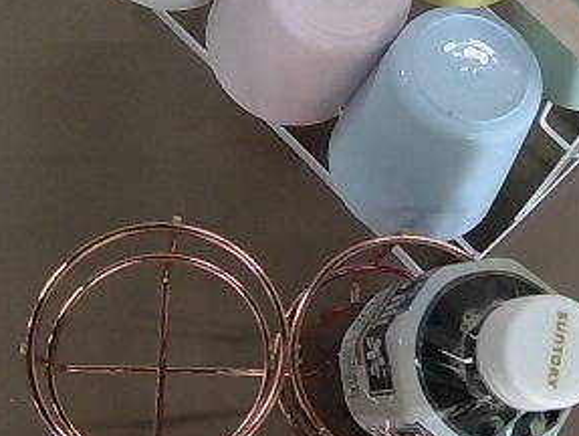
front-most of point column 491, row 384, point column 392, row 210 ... point column 491, row 384
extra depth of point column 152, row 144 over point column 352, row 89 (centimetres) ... 12
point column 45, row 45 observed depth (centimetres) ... 51
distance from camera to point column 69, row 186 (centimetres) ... 49
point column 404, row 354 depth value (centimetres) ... 29
